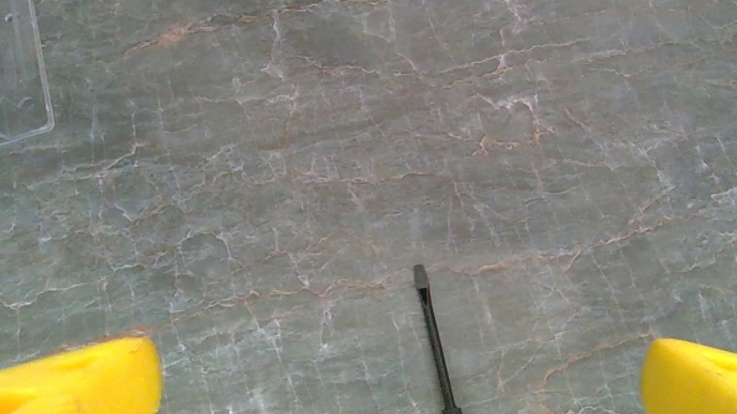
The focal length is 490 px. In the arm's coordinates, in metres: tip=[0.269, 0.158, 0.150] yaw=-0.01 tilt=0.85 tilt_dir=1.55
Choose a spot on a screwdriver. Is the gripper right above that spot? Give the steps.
Screwdriver: at (440, 377)
Where the gripper would land: (397, 374)
Offset right in the image ≈ 0.020 m
Offset up in the image ≈ -0.001 m
Image right, in the arm's axes = (cos(yaw), sin(yaw)) = (cos(-0.01), sin(-0.01)) = (1.000, -0.010)
Image up, in the arm's axes = (-sin(yaw), cos(yaw)) = (0.010, 1.000)
Move = offset right · image right + offset up · image up = 0.020 · (1.000, -0.010) + (-0.001) · (0.010, 1.000) = (0.020, -0.001) m
Target = tip + move = (0.269, 0.158) + (0.020, -0.001) = (0.289, 0.157) m
Length of the move = √(0.020² + (-0.001)²) = 0.02002 m
Lined up (within 0.02 m)? 0.02002 ≥ 0.02, so no
